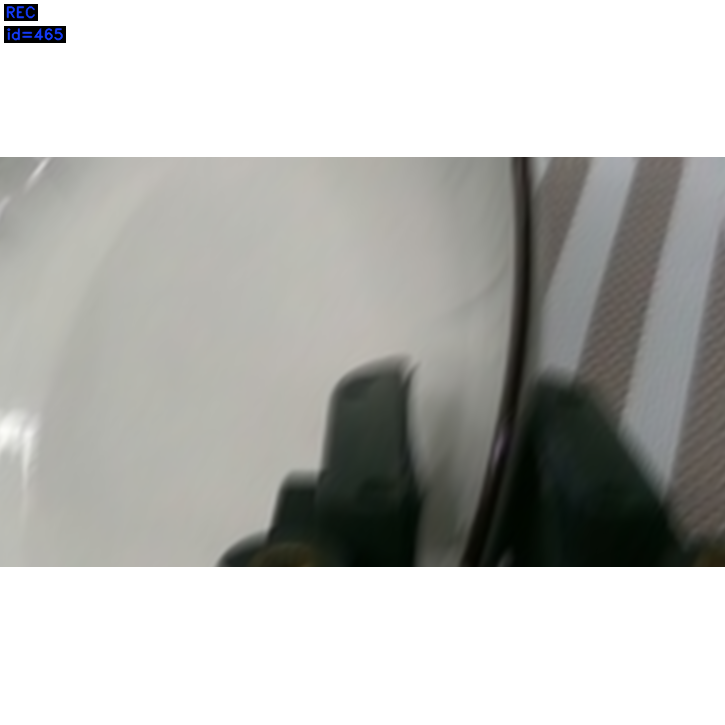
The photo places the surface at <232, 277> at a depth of 16 cm.
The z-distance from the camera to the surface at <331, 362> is 14 cm.
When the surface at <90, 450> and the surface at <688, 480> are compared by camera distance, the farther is the surface at <90, 450>.
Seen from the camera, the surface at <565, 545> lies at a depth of 7 cm.
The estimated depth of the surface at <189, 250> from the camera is 17 cm.
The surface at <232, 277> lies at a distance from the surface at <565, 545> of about 10 cm.
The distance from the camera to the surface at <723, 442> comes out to 15 cm.
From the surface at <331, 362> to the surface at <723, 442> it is 7 cm.
